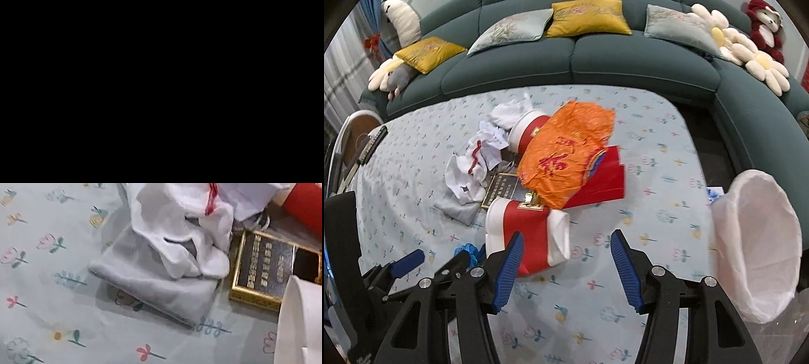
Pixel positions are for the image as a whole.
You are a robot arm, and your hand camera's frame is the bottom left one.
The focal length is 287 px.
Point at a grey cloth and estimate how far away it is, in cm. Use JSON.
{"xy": [155, 283], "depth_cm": 17.1}
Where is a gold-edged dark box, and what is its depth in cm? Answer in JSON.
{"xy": [268, 270], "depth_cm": 18.4}
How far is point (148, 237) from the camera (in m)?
0.174
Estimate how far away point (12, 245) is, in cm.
18.6
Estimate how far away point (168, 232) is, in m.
0.181
